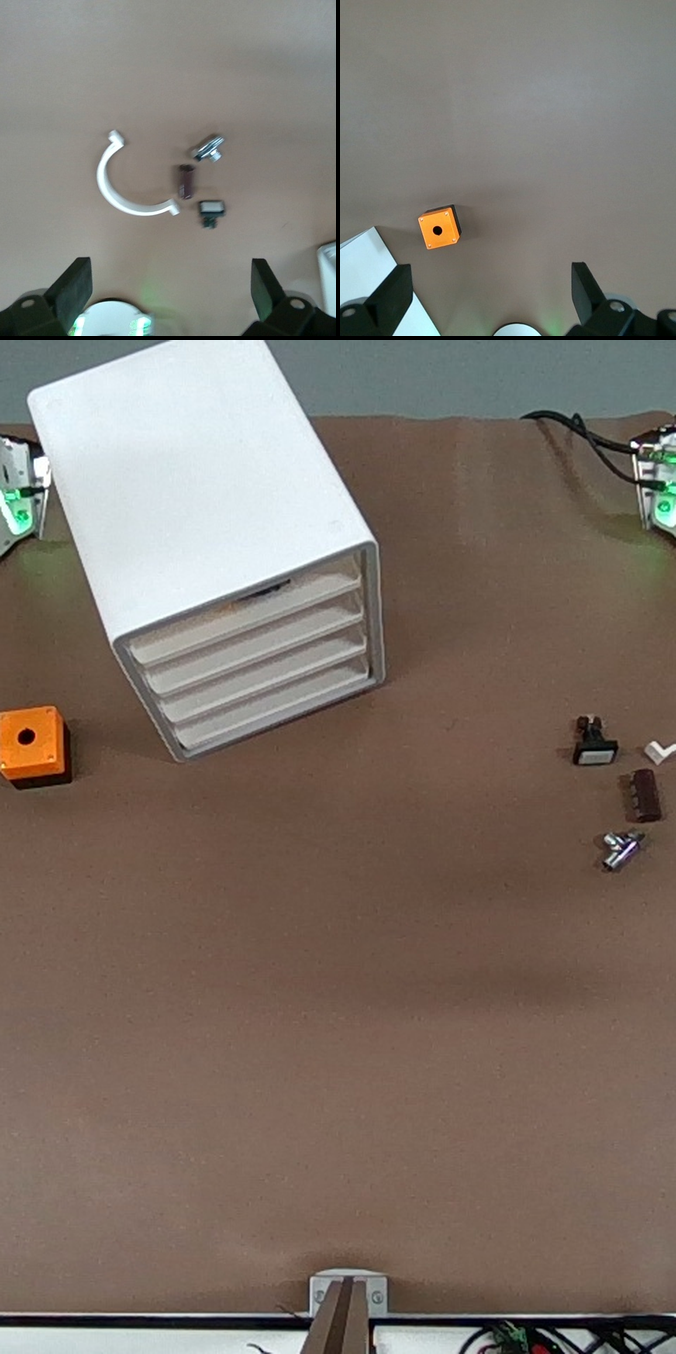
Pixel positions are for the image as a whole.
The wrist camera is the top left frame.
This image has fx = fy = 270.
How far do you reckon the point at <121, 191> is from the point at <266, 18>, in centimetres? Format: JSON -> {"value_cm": 38.6}
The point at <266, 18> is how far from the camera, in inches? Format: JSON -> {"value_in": 15.6}
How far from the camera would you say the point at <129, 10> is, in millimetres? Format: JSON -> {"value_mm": 395}
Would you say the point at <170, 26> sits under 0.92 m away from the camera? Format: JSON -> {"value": true}
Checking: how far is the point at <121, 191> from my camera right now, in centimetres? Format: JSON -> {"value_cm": 53.6}
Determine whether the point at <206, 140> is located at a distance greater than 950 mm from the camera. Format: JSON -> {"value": false}
